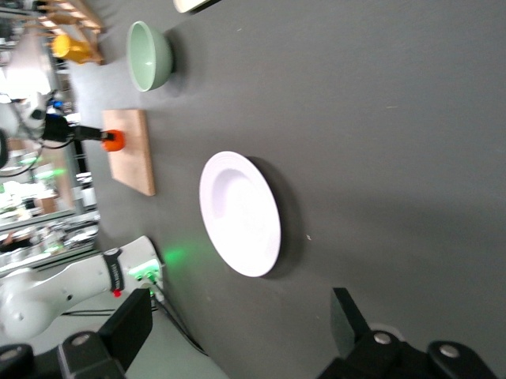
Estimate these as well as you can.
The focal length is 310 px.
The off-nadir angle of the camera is 52°.
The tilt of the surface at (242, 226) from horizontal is 7°.
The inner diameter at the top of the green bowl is 12 centimeters.
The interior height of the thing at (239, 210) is 2 centimeters.
